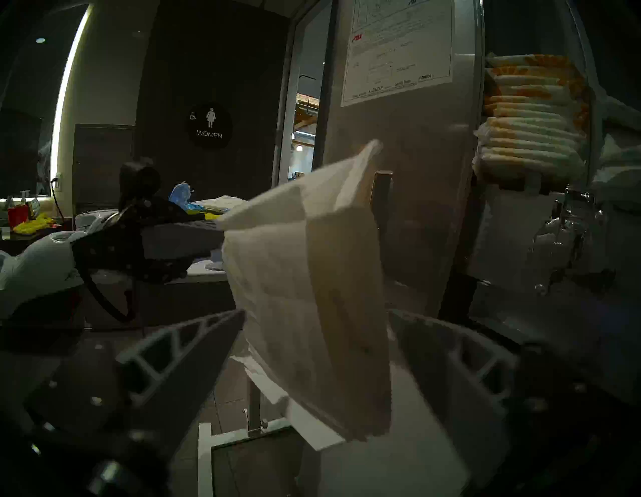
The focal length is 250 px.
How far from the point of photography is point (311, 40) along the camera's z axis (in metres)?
1.864

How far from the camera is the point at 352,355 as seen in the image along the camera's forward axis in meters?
0.076

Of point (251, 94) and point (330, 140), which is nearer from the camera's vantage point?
point (330, 140)

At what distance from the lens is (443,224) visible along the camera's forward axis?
28.1cm

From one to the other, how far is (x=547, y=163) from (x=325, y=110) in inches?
15.42

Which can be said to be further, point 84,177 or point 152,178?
point 84,177

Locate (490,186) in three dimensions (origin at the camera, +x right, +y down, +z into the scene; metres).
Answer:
(0.182, -0.062, 0.234)

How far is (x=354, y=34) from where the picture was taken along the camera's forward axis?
1.245 feet

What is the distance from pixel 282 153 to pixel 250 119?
317mm

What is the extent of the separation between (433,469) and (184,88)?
1.948 meters

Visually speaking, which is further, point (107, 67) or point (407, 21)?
point (107, 67)

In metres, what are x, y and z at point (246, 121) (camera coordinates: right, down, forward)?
(-0.470, -0.847, 1.582)

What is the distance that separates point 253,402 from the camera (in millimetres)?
1015

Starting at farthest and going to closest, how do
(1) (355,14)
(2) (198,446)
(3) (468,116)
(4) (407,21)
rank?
(2) (198,446) → (1) (355,14) → (4) (407,21) → (3) (468,116)

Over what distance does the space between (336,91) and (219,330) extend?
0.472 meters

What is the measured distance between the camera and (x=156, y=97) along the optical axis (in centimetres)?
128.3

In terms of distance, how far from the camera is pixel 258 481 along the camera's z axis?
84.1 cm

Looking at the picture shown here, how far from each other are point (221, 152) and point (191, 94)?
1.317 feet

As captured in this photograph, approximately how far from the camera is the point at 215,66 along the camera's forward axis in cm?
139.0

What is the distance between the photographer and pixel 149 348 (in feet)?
0.220

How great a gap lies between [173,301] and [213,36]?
71.15 inches

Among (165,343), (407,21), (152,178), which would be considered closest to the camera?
(165,343)

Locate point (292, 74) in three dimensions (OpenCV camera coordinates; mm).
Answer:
(-174, -1253, 1651)
